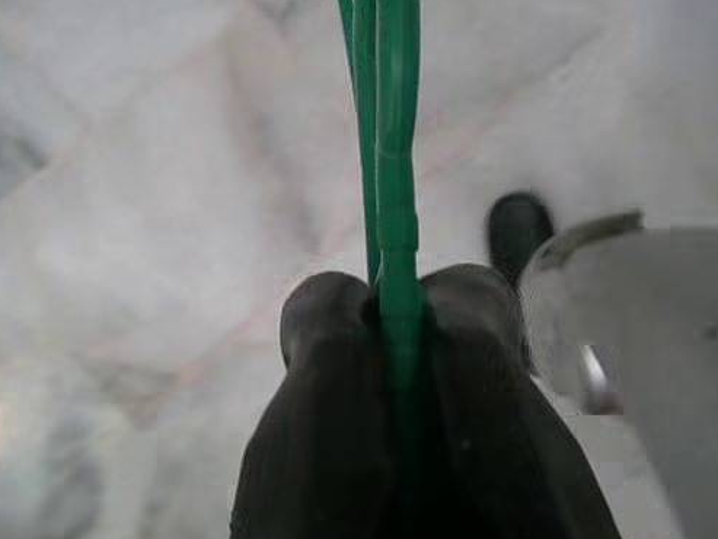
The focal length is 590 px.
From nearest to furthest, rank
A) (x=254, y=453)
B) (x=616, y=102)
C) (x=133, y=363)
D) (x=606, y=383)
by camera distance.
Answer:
(x=254, y=453)
(x=606, y=383)
(x=616, y=102)
(x=133, y=363)

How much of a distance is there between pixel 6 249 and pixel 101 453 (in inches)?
11.08

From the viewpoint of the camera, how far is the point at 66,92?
0.637 metres

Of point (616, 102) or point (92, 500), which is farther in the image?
point (92, 500)

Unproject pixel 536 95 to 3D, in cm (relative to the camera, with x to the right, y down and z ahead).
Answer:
(17.7, -17.3, 59.0)

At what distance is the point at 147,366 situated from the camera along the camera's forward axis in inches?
27.38

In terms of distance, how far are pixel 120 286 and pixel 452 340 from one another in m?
0.672

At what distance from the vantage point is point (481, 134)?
1.975ft

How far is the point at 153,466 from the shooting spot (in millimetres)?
731

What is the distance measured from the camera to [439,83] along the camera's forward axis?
59.7cm

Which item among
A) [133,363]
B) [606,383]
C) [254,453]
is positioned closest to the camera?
[254,453]

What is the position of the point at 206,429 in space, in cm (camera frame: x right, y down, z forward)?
(-18.5, 19.4, 70.3)

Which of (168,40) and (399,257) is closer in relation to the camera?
(399,257)

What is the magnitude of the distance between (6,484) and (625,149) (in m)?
0.888

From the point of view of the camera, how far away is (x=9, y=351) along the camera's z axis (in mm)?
726

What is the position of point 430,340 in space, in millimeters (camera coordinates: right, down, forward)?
(9, 9, 75)

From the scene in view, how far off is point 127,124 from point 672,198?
0.577 meters

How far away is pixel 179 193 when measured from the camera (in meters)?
0.646

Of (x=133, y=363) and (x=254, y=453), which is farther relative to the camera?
(x=133, y=363)

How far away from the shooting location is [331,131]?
61.6cm

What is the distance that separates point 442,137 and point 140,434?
1.670ft

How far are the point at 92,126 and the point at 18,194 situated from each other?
12.8 cm

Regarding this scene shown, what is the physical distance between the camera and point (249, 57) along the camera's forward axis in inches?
24.05
